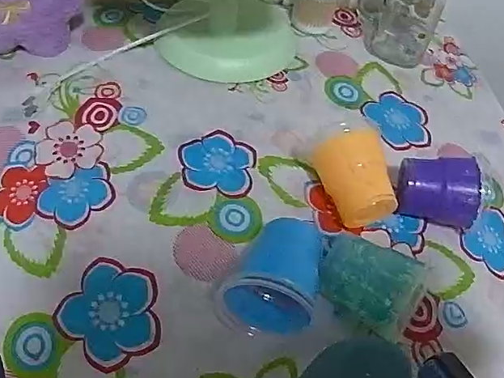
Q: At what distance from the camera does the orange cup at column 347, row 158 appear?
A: 16.8 inches, roughly.
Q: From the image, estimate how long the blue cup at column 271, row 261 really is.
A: I'd guess 3.6 inches.
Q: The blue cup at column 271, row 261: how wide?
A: 2.4 inches
